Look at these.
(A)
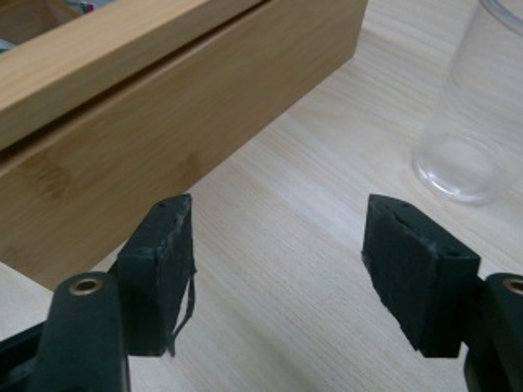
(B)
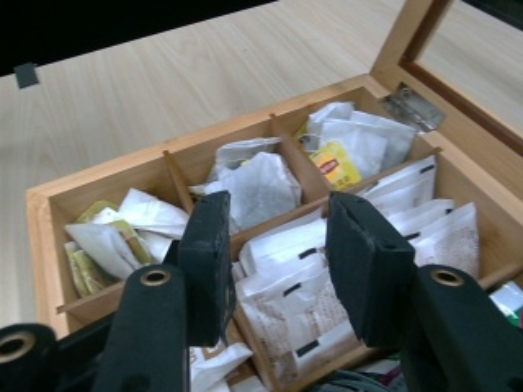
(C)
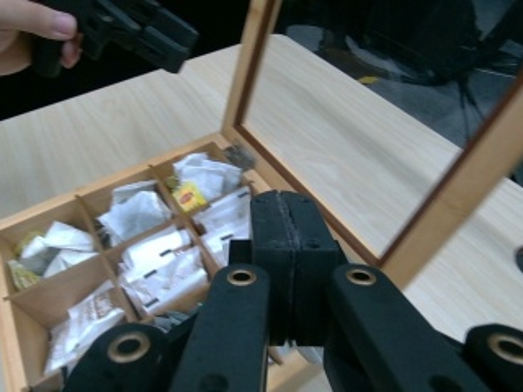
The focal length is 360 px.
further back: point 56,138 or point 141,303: Point 56,138.
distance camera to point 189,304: 24.8 cm.
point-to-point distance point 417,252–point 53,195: 38.6 cm.
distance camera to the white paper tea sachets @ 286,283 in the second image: 16.6 cm.
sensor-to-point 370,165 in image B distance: 21.3 cm.
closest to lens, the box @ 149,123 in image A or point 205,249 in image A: The box @ 149,123 in image A.
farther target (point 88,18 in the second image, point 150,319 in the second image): Point 88,18 in the second image.
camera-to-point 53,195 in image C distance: 40.3 cm.
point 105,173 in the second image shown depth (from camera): 19.5 cm.
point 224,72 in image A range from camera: 15.5 cm.
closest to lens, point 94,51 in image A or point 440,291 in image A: Point 440,291 in image A.
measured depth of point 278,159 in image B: 21.4 cm.
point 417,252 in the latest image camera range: 22.2 cm.
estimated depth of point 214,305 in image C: 6.3 cm.
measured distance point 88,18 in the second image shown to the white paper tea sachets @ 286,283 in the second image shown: 90.5 cm.
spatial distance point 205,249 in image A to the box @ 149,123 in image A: 6.6 cm.
